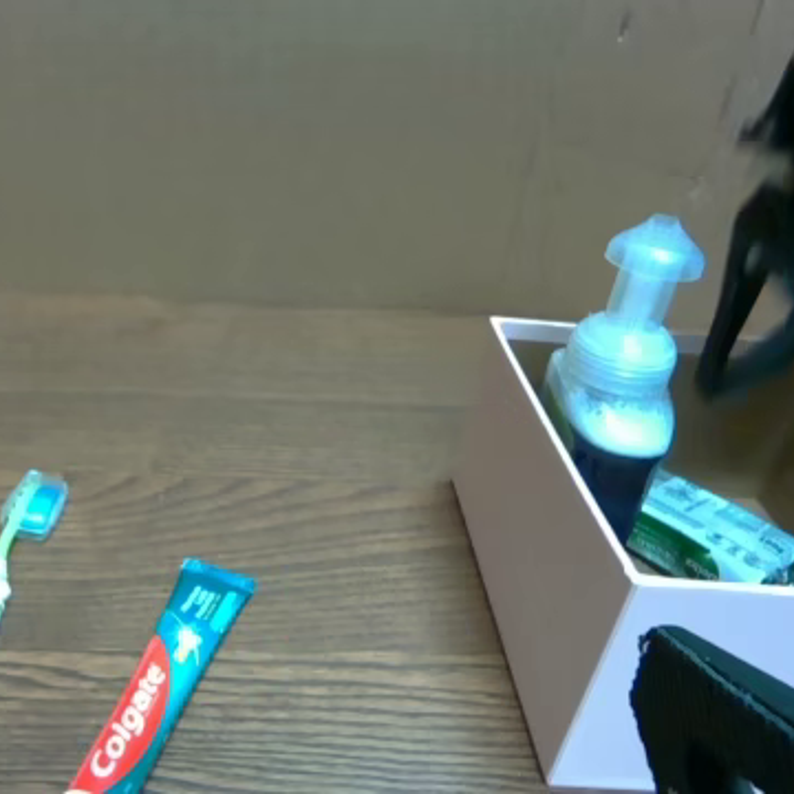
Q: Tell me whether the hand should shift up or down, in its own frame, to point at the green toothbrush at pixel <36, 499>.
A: To aim directly at the green toothbrush at pixel <36, 499>, the end effector must shift, in its own frame, down.
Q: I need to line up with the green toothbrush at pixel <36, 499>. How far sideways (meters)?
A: 0.128 m left, approximately.
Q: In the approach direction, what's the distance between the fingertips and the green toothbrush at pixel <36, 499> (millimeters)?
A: 229 mm ahead.
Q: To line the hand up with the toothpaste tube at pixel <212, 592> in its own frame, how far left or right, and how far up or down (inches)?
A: In the gripper frame, pointing the fingers straight at the toothpaste tube at pixel <212, 592> calls for a shift of 1.3 in left and 5.6 in down.
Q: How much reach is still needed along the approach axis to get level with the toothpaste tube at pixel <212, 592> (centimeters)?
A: About 17.5 cm, forward only.
